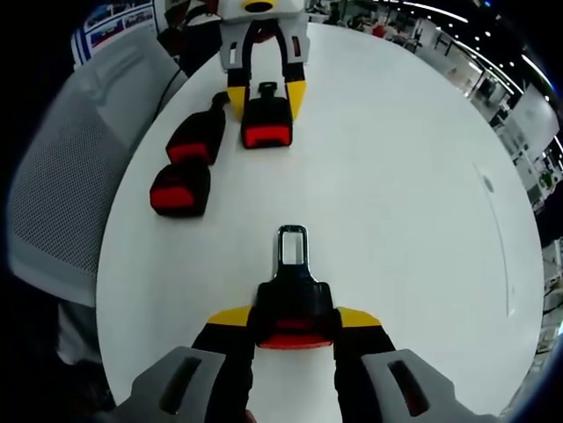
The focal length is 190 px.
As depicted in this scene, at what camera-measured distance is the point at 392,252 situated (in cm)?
14.9

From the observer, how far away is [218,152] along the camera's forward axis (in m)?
0.19

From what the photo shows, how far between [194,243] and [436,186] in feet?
0.94

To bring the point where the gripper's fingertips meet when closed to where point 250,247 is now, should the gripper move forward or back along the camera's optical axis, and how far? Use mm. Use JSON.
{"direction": "forward", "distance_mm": 22}

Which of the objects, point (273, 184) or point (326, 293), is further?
point (273, 184)

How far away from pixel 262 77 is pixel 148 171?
248 millimetres

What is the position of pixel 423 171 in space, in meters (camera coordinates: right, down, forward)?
(0.179, -0.062, 0.192)

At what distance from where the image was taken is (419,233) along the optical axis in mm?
157

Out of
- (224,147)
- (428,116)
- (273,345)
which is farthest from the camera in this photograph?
(428,116)

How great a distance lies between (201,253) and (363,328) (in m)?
0.13

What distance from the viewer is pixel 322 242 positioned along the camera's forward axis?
151 mm

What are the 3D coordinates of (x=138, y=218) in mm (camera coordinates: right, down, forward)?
(-157, 0, 152)

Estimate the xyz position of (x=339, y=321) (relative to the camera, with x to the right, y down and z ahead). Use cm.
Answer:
(2.8, 5.5, 8.7)

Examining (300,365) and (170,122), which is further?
(170,122)

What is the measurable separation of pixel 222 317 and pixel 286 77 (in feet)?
0.75

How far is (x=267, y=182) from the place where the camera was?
0.17 metres

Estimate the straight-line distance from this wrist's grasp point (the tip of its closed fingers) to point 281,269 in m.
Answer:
0.03

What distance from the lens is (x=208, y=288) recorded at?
133 mm

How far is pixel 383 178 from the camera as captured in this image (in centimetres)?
18.1

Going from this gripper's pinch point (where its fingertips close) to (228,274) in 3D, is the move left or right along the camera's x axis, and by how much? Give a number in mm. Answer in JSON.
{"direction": "left", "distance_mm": 50}

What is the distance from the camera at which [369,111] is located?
234 mm

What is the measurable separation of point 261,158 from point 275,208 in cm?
6.0

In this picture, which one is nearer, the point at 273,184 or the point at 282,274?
the point at 282,274

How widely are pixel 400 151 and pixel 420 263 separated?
0.15 meters

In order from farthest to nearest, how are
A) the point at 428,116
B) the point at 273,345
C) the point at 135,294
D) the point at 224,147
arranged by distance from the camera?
the point at 428,116, the point at 224,147, the point at 135,294, the point at 273,345

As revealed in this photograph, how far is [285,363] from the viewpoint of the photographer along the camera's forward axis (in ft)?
0.37

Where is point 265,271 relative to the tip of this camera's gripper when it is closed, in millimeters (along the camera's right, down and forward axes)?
(-21, -21, 15)
